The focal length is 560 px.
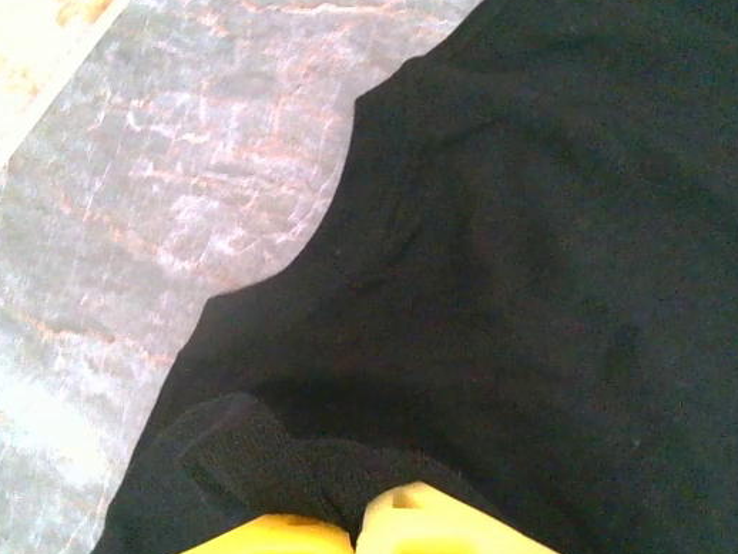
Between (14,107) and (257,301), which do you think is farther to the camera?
(14,107)

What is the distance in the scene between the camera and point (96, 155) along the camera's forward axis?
287 millimetres

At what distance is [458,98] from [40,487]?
273 millimetres

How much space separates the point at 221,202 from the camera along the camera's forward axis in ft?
0.90

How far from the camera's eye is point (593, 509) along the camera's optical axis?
0.748 feet

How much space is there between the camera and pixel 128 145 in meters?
0.28

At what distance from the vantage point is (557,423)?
23.6 centimetres

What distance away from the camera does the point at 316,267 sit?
0.26 metres

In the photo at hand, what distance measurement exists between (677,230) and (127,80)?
276 mm

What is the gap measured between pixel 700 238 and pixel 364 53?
0.573ft

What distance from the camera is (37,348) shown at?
0.27 m

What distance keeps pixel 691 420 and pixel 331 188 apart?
0.607 feet

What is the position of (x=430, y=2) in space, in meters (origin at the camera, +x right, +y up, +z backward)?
(0.030, 0.134, -0.278)

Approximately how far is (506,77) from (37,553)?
316mm

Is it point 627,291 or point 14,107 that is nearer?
point 627,291

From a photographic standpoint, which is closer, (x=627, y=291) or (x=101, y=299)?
(x=627, y=291)

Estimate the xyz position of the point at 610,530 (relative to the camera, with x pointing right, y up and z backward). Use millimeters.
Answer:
(98, -103, -226)

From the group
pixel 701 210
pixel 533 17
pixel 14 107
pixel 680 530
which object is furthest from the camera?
pixel 14 107

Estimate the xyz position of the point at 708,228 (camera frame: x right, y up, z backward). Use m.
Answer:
(0.145, 0.020, -0.243)

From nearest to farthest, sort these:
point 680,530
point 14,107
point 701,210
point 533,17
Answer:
point 680,530 → point 701,210 → point 533,17 → point 14,107

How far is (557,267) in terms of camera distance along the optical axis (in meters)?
0.25

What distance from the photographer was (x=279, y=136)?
275 millimetres

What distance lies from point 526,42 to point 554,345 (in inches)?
5.58
